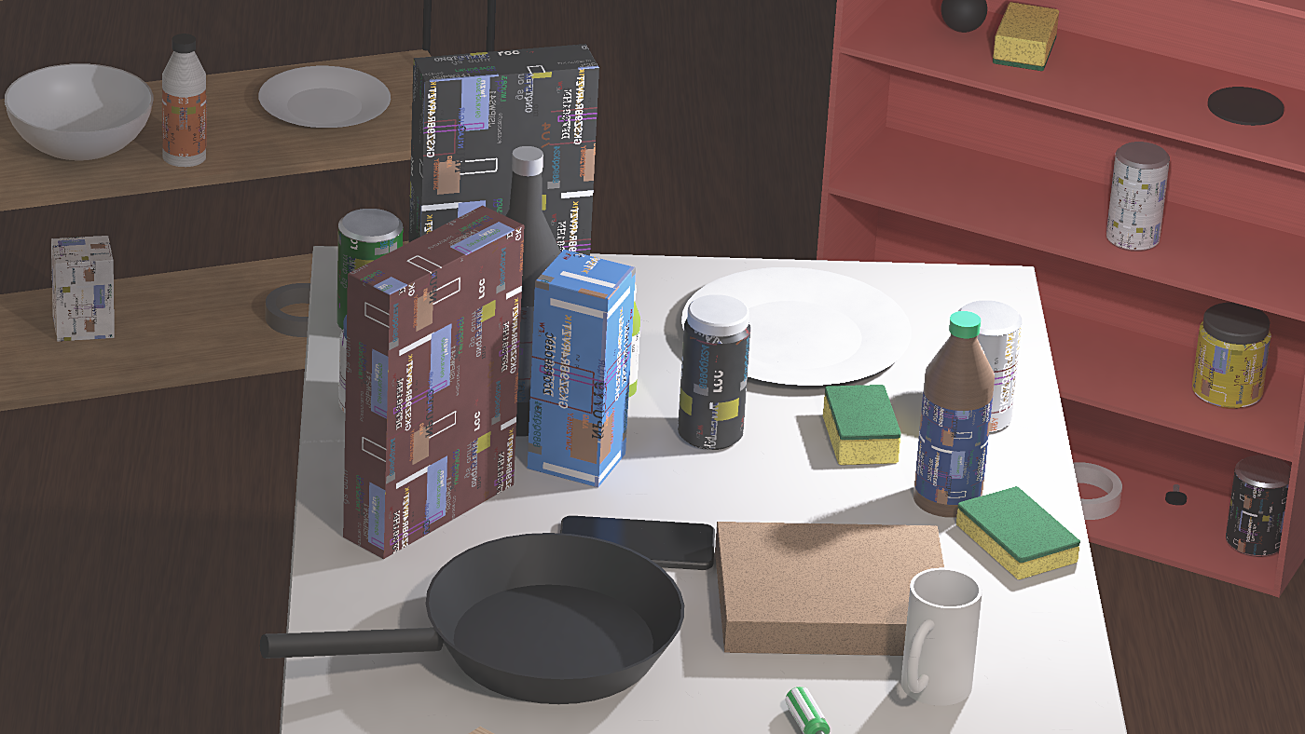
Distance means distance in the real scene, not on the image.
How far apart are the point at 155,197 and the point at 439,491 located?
2114mm

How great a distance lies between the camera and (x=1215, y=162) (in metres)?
5.656

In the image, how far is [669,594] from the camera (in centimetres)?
426.2

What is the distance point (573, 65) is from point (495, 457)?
446 mm

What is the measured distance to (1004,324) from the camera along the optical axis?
455.0cm

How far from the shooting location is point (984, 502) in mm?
4446

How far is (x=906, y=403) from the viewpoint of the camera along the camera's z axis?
464.5cm

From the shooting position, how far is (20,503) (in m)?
5.727

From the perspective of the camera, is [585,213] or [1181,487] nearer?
[585,213]

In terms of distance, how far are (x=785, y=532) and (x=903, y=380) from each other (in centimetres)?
37.3

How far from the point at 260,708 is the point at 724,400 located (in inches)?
42.48

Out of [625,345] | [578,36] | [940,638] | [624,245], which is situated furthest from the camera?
[578,36]

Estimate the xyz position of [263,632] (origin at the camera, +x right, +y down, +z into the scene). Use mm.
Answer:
(-470, 321, 5511)

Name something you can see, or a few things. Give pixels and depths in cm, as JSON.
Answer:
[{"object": "mug", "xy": [940, 636], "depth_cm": 415.6}, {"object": "box", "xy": [581, 367], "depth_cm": 442.0}]

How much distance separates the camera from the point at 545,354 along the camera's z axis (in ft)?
14.533

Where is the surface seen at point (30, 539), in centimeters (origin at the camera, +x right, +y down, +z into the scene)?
(-77.1, 21.4, 565.8)

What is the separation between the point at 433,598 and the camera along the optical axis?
423.5cm

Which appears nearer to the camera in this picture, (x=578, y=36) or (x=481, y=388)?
(x=481, y=388)
